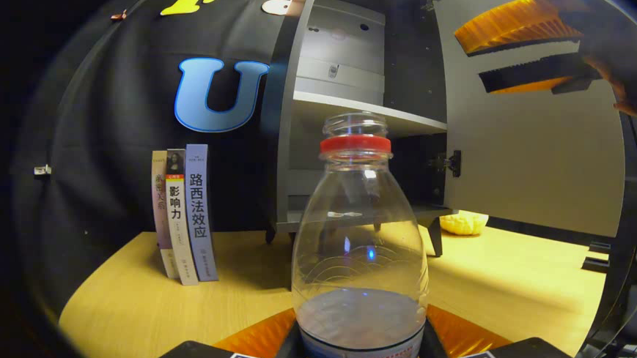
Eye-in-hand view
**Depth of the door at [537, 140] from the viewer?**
Looks like 0.251 meters.

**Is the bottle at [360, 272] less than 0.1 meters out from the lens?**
Yes.

